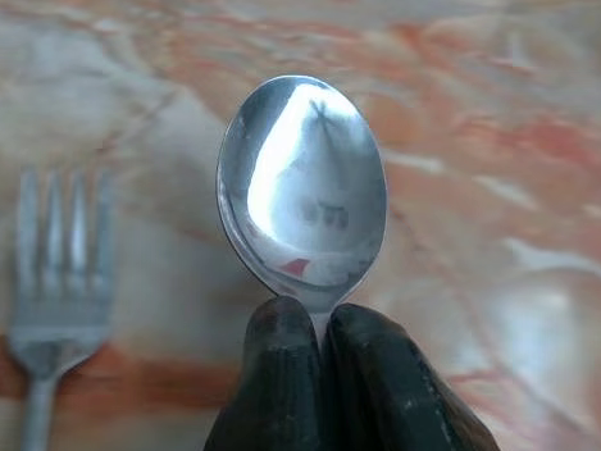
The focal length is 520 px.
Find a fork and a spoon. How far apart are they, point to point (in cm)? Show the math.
Fork: at (59, 324), depth ~ 11.6 cm
Spoon: at (301, 183), depth ~ 12.6 cm
Offset in the image plane ~ 6.5 cm
Depth offset = 12.6 - 11.6 = 1.0 cm
Total distance = sqrt(offset in the image plane**2 + depth offset**2) = sqrt(6.5**2 + 1.0**2) = 6.6 cm
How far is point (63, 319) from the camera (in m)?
0.117
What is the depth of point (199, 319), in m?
0.120
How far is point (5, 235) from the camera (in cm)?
12.7
